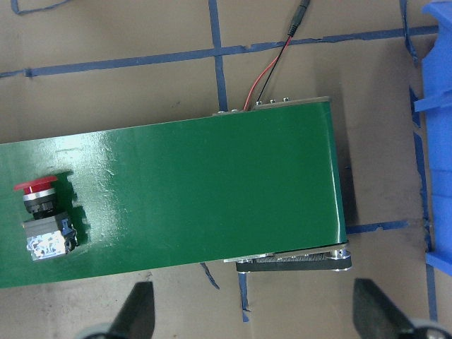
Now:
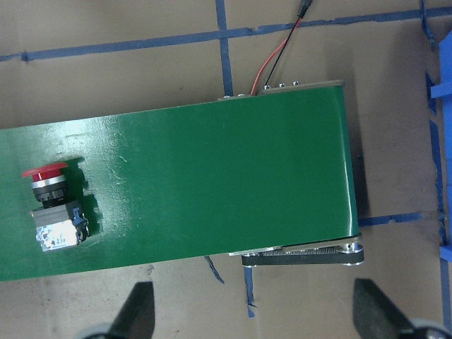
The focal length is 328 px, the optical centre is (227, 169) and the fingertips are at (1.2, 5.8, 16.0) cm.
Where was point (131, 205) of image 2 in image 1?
[117, 216]
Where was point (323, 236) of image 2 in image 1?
[313, 243]
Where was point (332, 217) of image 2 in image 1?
[321, 225]
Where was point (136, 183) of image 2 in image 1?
[123, 195]
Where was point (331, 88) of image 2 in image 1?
[319, 104]
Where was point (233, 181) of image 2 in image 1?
[224, 191]
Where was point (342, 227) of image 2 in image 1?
[330, 235]
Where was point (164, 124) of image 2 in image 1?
[151, 140]
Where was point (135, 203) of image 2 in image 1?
[121, 214]
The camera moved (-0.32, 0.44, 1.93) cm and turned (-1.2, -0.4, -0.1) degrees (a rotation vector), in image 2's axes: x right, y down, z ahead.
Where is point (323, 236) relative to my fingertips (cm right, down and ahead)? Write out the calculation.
Match in image 1: (313, 243)
Lens distortion: small
Without the rotation = (313, 243) rotated by (1.2, 0.4, 0.1) degrees = (315, 236)
Parallax in x = 315 - 323 = -8 px, too small to triangulate
Depth by eye ≈ 32.5 cm
Right of the camera = (x - centre x) * depth / focal length = (323 - 227) * 32.5 / 328 = 9.5 cm
Down from the camera = (y - centre y) * depth / focal length = (236 - 169) * 32.5 / 328 = 6.6 cm
From the fingertips = (right, down, depth) - fingertips = (9.5, 6.6, 32.5) - (1.2, 5.8, 16.0) = (8.3, 0.8, 16.5) cm
Is that point where the fingertips would close? no
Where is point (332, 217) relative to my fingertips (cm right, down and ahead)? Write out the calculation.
Match in image 1: (321, 225)
Lens distortion: small
Without the rotation = (321, 225) rotated by (1.2, 0.4, 0.1) degrees = (323, 218)
Parallax in x = 323 - 332 = -9 px, too small to triangulate
Depth by eye ≈ 32.6 cm
Right of the camera = (x - centre x) * depth / focal length = (332 - 227) * 32.6 / 328 = 10.4 cm
Down from the camera = (y - centre y) * depth / focal length = (217 - 169) * 32.6 / 328 = 4.8 cm
From the fingertips = (right, down, depth) - fingertips = (10.4, 4.8, 32.6) - (1.2, 5.8, 16.0) = (9.2, -1.0, 16.6) cm
Is that point where the fingertips would close? no
